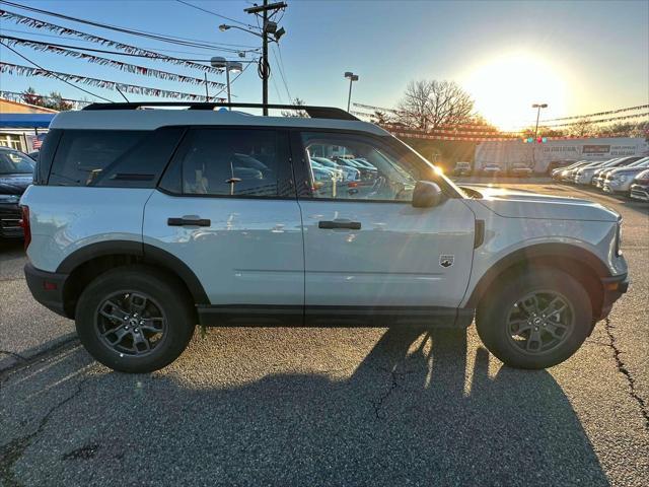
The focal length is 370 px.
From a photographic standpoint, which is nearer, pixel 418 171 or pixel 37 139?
pixel 418 171

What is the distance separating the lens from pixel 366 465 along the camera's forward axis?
80.3 inches

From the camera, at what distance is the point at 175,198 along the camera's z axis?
2.62 m

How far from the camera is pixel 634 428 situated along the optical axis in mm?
2324

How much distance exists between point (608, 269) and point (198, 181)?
3.14m

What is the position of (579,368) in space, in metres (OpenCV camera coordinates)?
(2.08, 1.02, 2.98)

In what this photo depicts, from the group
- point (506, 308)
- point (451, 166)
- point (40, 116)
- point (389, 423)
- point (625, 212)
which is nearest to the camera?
point (389, 423)

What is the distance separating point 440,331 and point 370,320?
44.0 inches

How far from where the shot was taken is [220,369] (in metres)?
2.90

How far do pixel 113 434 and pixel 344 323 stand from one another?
165 centimetres

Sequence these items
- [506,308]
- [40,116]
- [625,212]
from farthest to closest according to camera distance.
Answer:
[40,116], [625,212], [506,308]

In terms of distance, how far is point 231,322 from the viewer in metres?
2.81

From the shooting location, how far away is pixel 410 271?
2.70 meters

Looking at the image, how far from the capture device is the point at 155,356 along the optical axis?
9.29ft

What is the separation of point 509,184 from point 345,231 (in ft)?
88.1

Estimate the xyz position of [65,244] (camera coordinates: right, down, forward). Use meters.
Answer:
(-1.88, 0.00, 2.66)

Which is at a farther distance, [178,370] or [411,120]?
[411,120]

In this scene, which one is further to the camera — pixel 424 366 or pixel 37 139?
pixel 37 139

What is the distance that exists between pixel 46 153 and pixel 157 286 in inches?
49.6

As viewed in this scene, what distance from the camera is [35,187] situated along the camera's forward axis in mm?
2660

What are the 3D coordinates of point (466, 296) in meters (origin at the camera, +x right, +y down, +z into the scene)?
(1.08, 0.40, 2.77)

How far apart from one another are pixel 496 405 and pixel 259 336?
2029 mm

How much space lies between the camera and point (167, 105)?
2.95 meters
